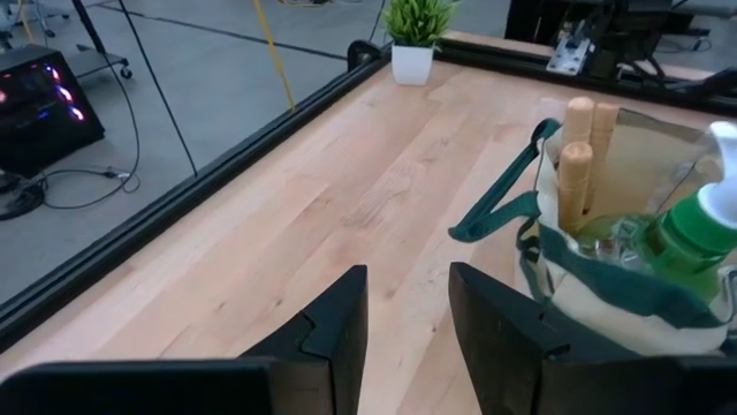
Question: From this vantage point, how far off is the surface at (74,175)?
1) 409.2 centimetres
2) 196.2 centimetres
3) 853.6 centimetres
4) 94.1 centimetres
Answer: 2

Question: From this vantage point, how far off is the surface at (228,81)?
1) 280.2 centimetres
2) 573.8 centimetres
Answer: 1

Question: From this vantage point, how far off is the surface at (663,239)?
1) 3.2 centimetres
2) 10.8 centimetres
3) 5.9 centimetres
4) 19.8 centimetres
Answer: 4

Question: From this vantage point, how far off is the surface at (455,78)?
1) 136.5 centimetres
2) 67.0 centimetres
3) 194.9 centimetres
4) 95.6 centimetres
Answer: 2

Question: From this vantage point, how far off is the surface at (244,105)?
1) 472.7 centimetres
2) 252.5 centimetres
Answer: 2

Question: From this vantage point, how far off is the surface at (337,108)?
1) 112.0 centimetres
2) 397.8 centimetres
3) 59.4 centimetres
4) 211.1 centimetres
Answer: 3

